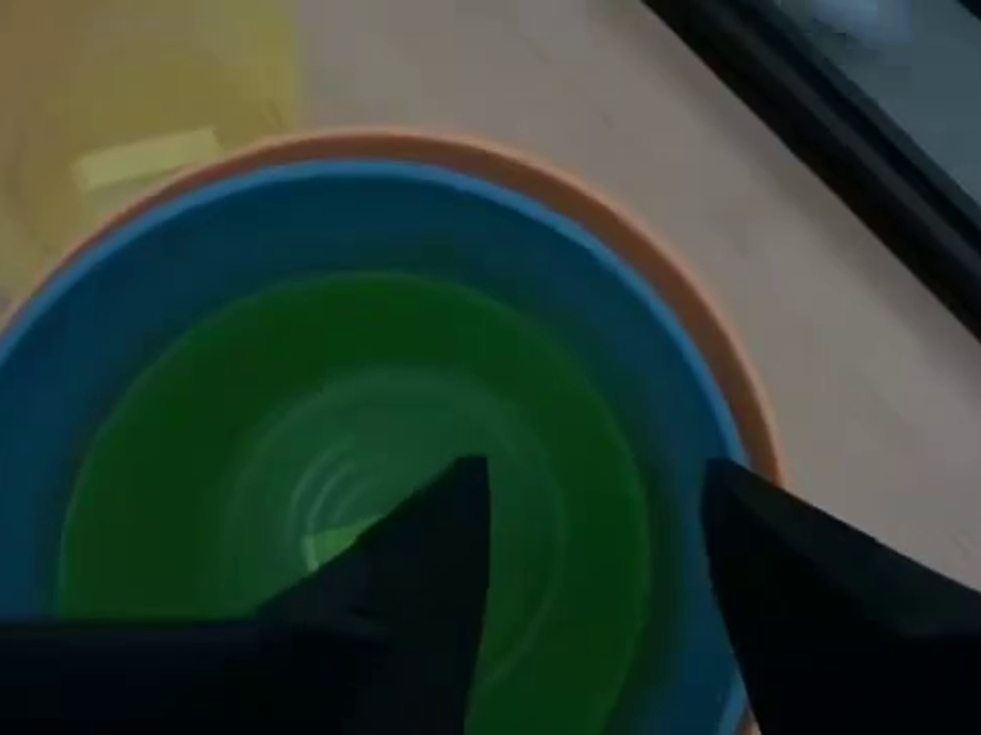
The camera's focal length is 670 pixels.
<question>Relative to where the hand is now, is the blue bowl @ (50, 368) left or right?</question>
<answer>Confirmed: left.</answer>
<question>how should the end effector move to reach the black frame rail @ (928, 225), relative to itself</question>
<answer>12.0 cm to the right, 2.5 cm up and 12.0 cm forward in the gripper frame.</answer>
<question>Should you shift left or right to be lined up with the green bowl @ (356, 460)?</question>
<answer>Left for the green bowl @ (356, 460).</answer>
